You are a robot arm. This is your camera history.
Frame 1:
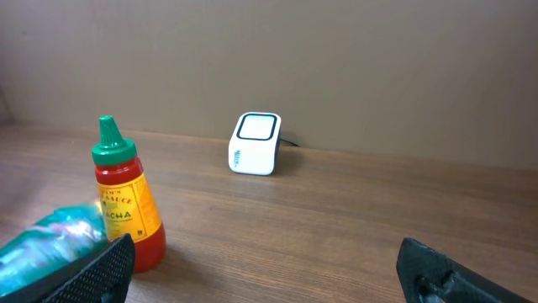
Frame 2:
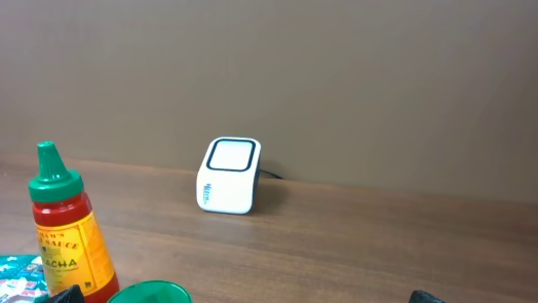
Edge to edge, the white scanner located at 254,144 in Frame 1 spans 9 cm.
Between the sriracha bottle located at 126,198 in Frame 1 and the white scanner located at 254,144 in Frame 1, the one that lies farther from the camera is the white scanner.
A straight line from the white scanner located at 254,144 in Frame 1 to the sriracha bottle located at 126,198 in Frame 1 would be 27 cm long.
